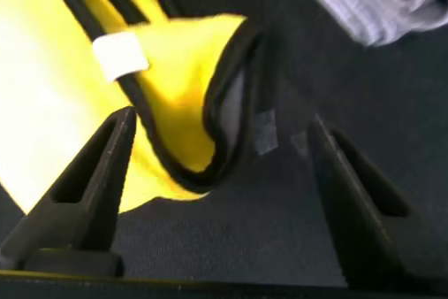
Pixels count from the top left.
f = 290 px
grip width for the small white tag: 2.4 cm.
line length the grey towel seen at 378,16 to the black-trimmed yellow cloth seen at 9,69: 21.2 cm.
